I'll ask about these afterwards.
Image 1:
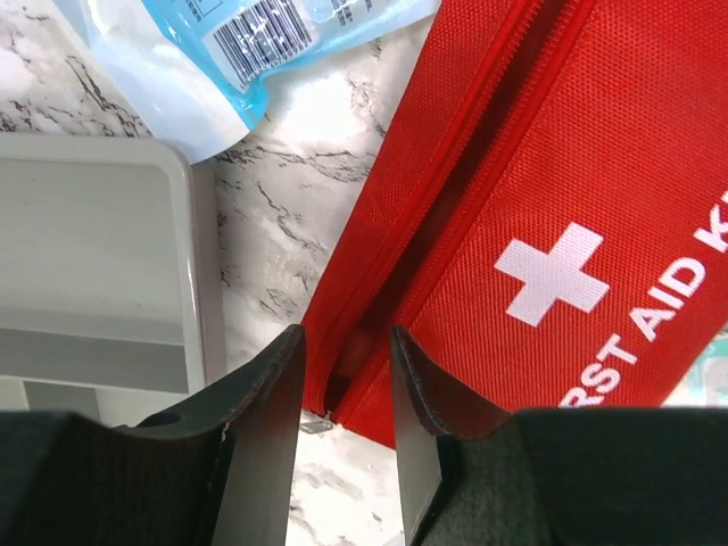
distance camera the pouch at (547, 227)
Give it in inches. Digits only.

5.3

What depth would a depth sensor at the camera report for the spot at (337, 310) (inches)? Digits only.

6.2

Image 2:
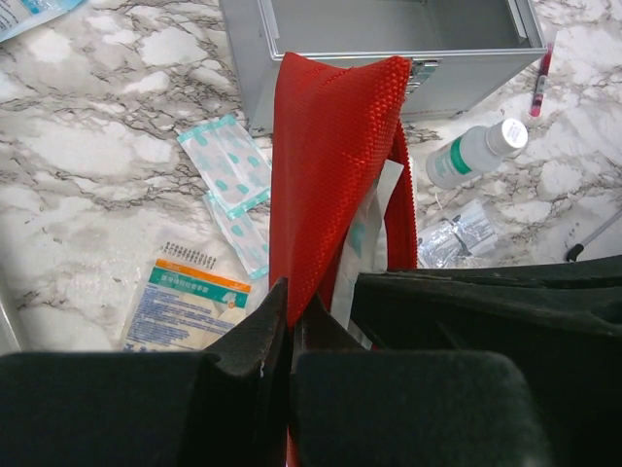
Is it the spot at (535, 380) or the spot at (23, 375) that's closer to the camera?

spot at (23, 375)

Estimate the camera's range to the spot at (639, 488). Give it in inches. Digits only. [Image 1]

1.2

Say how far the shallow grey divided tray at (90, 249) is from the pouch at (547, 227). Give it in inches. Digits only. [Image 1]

6.9

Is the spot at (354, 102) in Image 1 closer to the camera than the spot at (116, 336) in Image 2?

yes

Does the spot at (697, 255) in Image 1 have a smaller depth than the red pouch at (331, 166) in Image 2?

no

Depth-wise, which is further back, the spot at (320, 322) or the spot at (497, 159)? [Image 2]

spot at (497, 159)

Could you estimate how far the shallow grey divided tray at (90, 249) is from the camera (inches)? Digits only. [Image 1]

7.2

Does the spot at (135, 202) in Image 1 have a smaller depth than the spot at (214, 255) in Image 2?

yes

